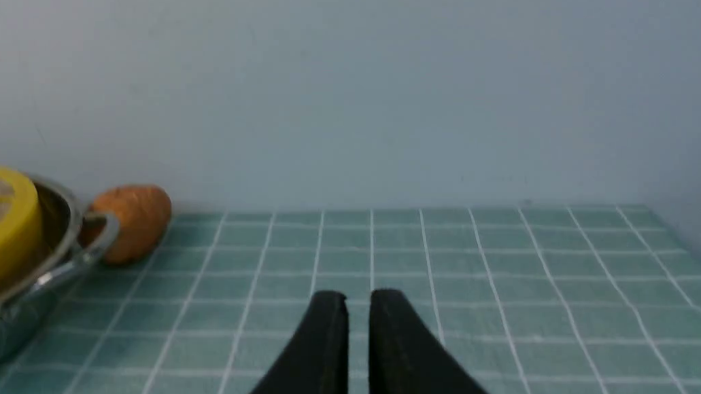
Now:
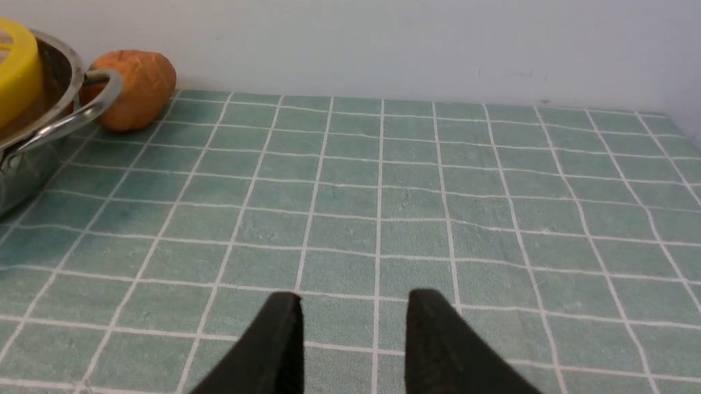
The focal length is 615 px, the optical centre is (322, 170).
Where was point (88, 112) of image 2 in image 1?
[86, 257]
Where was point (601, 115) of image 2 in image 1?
[583, 213]
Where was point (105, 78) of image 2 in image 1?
[102, 220]
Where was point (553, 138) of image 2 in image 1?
[538, 240]
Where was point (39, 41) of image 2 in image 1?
[39, 189]
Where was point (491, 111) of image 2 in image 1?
[476, 215]
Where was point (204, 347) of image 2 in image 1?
out of view
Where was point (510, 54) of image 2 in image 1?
[488, 160]
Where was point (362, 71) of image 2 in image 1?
[349, 185]
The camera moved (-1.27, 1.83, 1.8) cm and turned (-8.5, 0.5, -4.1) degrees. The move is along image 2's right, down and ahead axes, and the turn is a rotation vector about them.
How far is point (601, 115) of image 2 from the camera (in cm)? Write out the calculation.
In image 1: (583, 213)
Lens distortion: small
Corrected for the turn = (583, 213) rotated by (8.5, -0.5, 4.1) degrees = (576, 140)
Disparity in x = 576 − 601 = -25 px
Pixels from centre = 576 − 322 = 254 px
Depth = (focal length × move right − pixels from centre × move ahead) ÷ disparity = (615 × (-1.27) − 254 × 1.8) ÷ (-25) = (-781.05 − 457.2) ÷ (-25) = -1238.25 ÷ (-25) = 49.5 cm
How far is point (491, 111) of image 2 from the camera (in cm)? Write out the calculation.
In image 1: (476, 215)
Lens distortion: small
Corrected for the turn = (476, 215) rotated by (8.5, -0.5, 4.1) degrees = (470, 134)
Disparity in y = 134 − 111 = 23 px
Pixels from centre = 134 − 170 = -36 px
Depth = (focal length × move down − pixels from centre × move ahead) ÷ disparity = (615 × 1.83 − (-36) × 1.8) ÷ 23 = (1125.45 − (-64.8)) ÷ 23 = 1190.25 ÷ 23 = 51.8 cm
